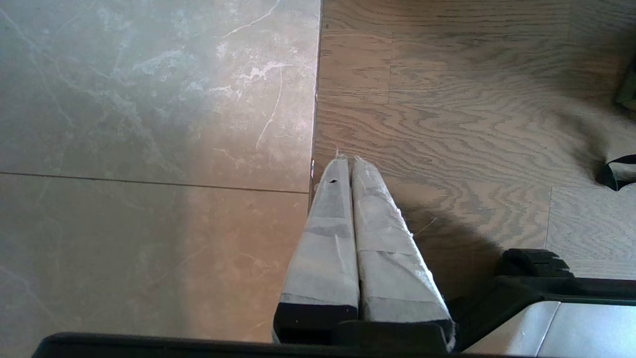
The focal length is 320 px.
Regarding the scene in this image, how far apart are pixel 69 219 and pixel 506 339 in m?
0.742

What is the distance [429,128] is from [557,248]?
32.5 cm

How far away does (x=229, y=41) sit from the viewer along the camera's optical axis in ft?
1.906

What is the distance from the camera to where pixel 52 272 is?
2.051 ft

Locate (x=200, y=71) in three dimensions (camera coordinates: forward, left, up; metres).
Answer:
(0.584, 0.218, 0.204)

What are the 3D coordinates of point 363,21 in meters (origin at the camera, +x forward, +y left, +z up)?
(0.573, -0.078, 0.291)

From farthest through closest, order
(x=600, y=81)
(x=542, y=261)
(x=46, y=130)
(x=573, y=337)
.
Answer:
(x=46, y=130), (x=600, y=81), (x=542, y=261), (x=573, y=337)

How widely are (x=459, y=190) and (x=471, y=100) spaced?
0.539ft

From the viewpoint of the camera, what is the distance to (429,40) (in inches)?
22.50

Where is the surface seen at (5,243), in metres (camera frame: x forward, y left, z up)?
(0.629, 0.624, -0.120)

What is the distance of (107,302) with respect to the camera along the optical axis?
61.9 centimetres

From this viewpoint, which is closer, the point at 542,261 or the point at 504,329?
the point at 504,329

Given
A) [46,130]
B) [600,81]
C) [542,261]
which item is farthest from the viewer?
[46,130]

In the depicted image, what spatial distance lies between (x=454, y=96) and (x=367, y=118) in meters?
0.160

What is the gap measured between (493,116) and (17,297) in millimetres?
985

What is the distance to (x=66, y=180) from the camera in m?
0.605

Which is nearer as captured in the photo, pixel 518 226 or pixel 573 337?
pixel 573 337

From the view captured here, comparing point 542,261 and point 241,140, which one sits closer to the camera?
point 542,261

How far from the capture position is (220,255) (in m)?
0.595

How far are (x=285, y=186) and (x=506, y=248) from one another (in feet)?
1.382

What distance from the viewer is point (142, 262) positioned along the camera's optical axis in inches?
23.83

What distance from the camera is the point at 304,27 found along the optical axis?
1.892 ft

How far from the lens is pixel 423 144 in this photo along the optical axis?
0.583m
